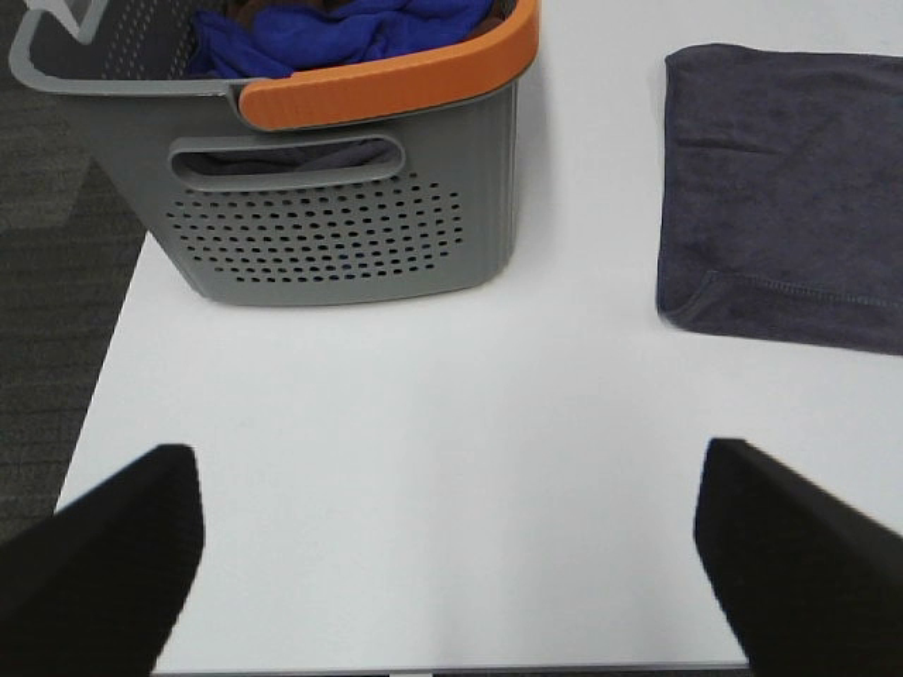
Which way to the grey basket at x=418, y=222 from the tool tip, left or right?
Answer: Looks like left.
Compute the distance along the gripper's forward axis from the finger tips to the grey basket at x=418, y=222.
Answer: 11.6 in or so.
